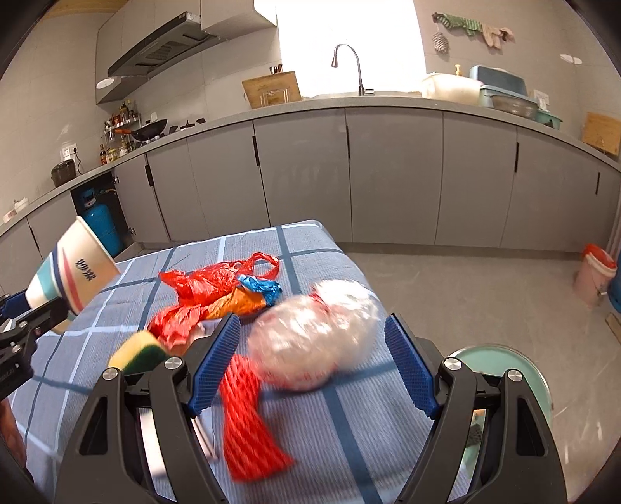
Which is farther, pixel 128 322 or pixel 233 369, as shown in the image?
pixel 128 322

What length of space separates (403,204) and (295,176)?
517 millimetres

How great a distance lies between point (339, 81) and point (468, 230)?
3.830ft

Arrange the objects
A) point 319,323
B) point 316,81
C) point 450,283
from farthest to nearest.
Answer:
point 316,81 → point 450,283 → point 319,323

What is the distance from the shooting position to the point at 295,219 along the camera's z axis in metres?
1.199

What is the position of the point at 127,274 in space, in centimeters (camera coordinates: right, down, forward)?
(-33.9, 3.6, 34.7)

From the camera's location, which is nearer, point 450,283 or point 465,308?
point 465,308

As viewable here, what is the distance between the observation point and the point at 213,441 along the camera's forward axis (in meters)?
0.132

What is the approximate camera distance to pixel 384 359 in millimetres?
187

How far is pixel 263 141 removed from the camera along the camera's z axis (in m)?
1.013

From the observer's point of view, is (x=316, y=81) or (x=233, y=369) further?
(x=316, y=81)

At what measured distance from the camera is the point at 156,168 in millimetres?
1203

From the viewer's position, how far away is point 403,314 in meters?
0.864

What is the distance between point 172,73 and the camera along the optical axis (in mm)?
1318

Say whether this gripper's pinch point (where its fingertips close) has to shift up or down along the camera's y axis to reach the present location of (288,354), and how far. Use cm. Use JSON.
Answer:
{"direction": "down", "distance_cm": 2.7}

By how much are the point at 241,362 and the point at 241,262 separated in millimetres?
166

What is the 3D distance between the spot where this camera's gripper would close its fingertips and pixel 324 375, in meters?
0.064

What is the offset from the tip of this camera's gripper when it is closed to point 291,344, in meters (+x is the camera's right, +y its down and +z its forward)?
(-0.013, 0.019, 0.011)

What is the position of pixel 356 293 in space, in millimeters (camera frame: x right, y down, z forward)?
(33, 28, 169)

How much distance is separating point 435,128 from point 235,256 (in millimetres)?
947

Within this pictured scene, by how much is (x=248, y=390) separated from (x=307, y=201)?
1.044 metres

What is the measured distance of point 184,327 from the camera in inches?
7.09

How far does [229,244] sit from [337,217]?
80.8 cm

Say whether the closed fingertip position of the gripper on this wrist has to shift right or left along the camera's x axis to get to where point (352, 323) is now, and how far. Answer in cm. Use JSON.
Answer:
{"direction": "right", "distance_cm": 2.6}

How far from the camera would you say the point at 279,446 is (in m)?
0.131

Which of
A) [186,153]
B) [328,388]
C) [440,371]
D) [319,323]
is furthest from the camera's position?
[186,153]

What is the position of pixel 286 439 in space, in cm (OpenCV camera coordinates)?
(-1.8, 13.5, 13.6)
